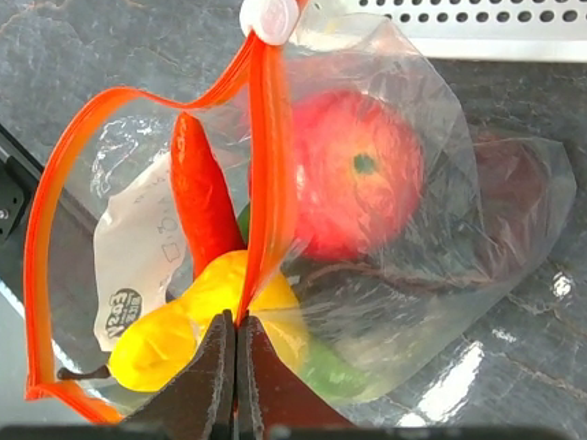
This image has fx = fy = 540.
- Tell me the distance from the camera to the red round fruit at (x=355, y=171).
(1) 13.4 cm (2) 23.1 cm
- 2
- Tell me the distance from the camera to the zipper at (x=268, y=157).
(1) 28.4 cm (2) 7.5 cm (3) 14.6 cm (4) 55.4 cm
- 3
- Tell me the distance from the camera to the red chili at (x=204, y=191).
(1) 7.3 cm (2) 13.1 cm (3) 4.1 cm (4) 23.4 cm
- 4
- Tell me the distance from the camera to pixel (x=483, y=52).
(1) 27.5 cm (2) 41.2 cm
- 1
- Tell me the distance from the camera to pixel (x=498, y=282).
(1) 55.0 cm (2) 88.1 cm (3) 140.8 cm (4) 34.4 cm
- 4
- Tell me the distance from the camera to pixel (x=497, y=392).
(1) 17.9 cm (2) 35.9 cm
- 2
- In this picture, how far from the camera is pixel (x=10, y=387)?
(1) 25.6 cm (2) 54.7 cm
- 2
